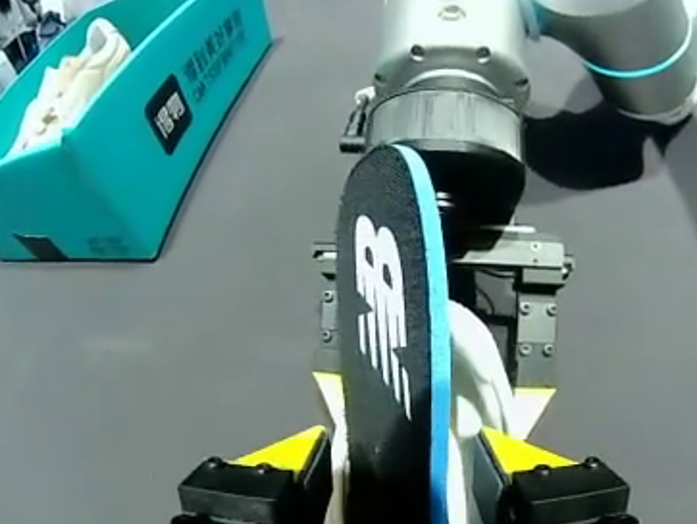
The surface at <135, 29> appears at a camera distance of 19.3 inches.
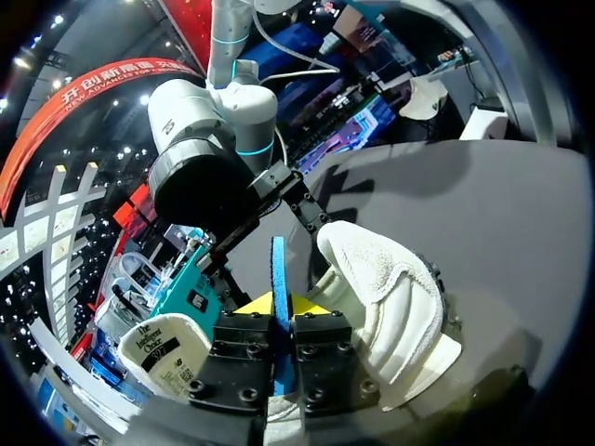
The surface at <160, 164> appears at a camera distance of 4.4 inches.
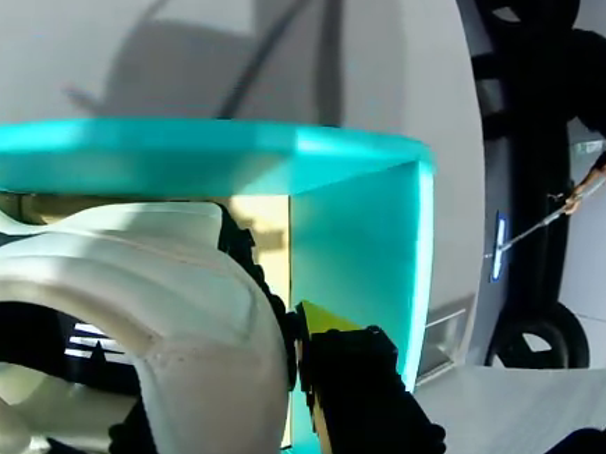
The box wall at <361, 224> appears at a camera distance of 5.6 inches.
